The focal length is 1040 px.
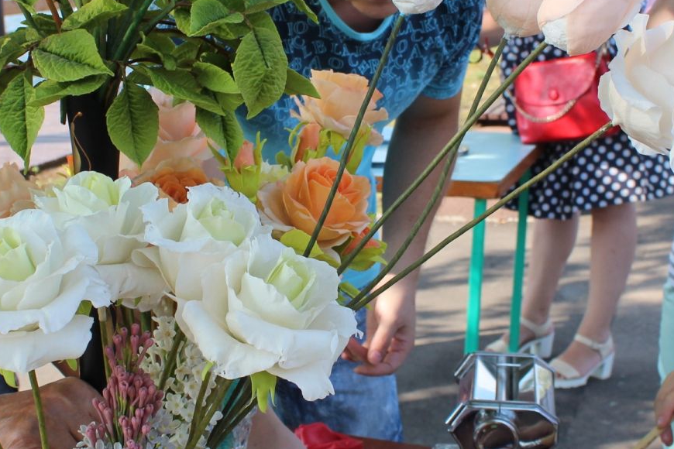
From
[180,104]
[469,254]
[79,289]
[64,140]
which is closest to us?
[79,289]

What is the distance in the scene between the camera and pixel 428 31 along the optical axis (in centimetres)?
187

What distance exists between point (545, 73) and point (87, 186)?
9.88 ft

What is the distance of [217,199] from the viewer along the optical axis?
0.71 meters

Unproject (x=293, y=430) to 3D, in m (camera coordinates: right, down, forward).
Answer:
(-0.07, 0.35, 1.78)

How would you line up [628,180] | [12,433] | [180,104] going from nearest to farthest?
[12,433]
[180,104]
[628,180]

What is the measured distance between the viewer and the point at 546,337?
4.26 metres

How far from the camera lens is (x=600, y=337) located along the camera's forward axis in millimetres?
4110

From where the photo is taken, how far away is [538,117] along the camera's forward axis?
355cm

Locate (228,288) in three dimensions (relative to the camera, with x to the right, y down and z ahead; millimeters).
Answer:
(-68, 40, 658)

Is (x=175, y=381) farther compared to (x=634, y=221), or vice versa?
(x=634, y=221)

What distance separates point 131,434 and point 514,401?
2.91 ft

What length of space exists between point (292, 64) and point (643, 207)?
214 inches

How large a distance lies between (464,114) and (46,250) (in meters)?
5.52

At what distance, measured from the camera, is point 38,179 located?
1.16 m

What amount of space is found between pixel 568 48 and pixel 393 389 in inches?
53.9

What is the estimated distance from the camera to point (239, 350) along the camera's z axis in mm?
654

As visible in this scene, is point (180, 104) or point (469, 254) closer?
point (180, 104)

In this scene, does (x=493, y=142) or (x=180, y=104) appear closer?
(x=180, y=104)

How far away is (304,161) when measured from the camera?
2.90 ft

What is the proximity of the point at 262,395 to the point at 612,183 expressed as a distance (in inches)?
135

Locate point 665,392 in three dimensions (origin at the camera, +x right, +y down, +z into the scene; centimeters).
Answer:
(50, 26, 162)

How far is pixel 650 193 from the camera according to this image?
398cm
